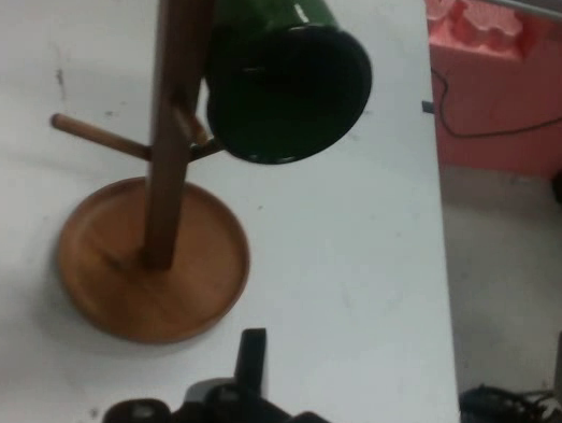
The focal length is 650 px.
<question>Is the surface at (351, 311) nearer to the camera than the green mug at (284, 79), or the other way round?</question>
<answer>The green mug at (284, 79).</answer>
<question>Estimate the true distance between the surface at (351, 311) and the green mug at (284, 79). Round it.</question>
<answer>0.23 meters.</answer>
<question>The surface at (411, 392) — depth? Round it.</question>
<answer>0.52 meters.</answer>
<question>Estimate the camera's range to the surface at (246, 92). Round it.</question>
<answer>0.39 meters.</answer>
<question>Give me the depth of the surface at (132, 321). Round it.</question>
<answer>0.50 meters.</answer>
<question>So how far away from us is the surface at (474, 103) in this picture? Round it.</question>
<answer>1.33 meters.</answer>
